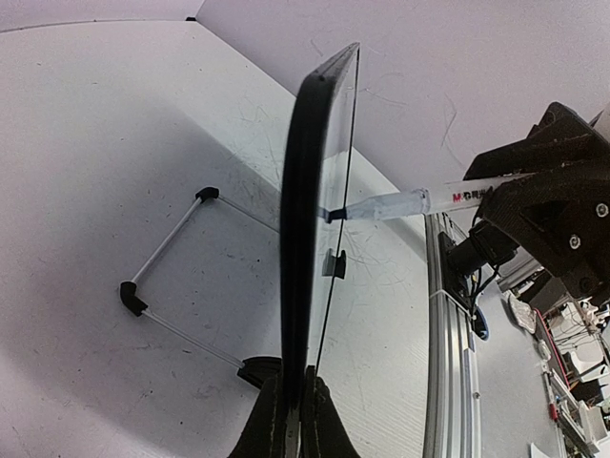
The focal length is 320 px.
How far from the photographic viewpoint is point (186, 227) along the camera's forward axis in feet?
0.91

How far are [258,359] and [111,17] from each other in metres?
0.62

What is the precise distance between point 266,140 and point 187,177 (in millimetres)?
186

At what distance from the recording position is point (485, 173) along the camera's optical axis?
0.398 feet

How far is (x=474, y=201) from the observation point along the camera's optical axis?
113 millimetres

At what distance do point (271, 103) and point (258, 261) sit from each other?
376 millimetres

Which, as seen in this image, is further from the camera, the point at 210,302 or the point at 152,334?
the point at 210,302

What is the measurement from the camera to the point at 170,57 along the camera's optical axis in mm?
468

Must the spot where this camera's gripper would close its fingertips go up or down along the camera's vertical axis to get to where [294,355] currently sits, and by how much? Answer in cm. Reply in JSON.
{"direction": "up", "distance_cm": 1.9}

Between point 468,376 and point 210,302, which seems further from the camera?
point 468,376

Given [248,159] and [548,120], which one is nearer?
[548,120]

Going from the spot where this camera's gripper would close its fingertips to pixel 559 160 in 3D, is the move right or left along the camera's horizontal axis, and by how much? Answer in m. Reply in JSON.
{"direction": "right", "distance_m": 0.123}

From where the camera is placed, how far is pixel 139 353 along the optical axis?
185 millimetres

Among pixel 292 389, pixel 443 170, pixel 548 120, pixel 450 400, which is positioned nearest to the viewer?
pixel 292 389

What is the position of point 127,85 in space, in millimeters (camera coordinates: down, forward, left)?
(-176, 351, 217)

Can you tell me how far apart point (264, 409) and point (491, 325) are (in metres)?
0.67

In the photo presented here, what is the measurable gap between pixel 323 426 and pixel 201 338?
0.18 meters

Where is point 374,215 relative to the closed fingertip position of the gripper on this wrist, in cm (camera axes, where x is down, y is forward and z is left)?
(-5.5, 2.1, -2.7)

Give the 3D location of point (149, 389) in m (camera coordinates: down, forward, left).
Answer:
(0.106, 0.173, 0.094)

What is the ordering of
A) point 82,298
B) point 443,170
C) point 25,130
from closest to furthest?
point 82,298
point 25,130
point 443,170

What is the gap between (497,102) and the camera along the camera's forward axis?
0.57 meters

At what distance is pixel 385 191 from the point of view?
0.65 meters

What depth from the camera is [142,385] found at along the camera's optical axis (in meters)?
0.17

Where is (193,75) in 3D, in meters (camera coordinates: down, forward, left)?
(-0.238, 0.470, 0.168)

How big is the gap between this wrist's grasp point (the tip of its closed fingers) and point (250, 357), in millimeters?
155

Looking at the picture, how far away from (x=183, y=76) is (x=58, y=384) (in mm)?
448

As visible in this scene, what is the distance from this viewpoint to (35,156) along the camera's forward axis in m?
0.21
